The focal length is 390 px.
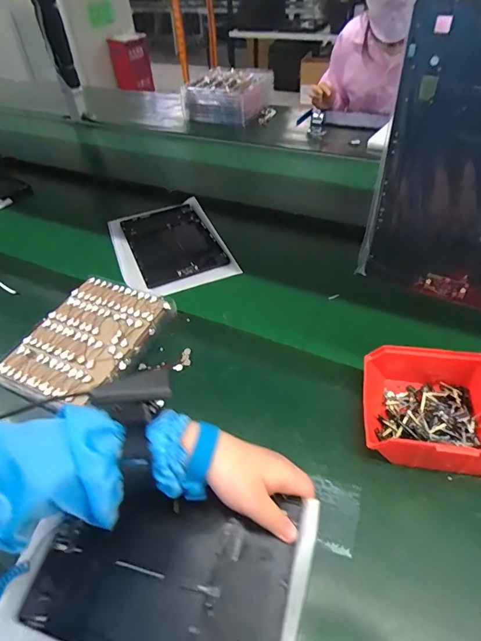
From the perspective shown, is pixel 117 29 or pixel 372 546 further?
pixel 117 29

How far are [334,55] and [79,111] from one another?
0.831m

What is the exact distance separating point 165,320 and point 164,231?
11.71 inches

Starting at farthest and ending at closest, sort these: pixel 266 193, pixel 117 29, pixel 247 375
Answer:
pixel 117 29
pixel 266 193
pixel 247 375

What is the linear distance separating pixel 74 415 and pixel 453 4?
40.3 cm

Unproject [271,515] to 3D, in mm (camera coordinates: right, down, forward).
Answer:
(27, 168, 336)

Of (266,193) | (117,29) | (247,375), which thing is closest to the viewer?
(247,375)

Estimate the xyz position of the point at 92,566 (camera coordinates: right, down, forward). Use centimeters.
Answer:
(-13.9, 23.1, 36.6)

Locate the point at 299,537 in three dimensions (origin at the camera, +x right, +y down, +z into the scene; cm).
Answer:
(5.1, 18.7, 33.6)

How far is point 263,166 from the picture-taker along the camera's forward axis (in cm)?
108.0

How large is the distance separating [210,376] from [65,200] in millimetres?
784

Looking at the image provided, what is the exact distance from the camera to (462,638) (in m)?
0.333

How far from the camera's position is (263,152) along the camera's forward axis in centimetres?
106.3

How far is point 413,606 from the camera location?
0.354 meters

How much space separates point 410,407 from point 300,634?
25.7 centimetres

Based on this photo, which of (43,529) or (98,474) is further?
(43,529)

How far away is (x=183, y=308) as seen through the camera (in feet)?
2.072

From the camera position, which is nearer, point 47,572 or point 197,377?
point 47,572

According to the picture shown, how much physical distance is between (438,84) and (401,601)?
0.428 meters

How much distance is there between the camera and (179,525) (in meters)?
0.371

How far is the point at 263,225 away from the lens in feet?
2.583

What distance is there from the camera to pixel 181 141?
49.02 inches

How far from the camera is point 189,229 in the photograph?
80.9 centimetres
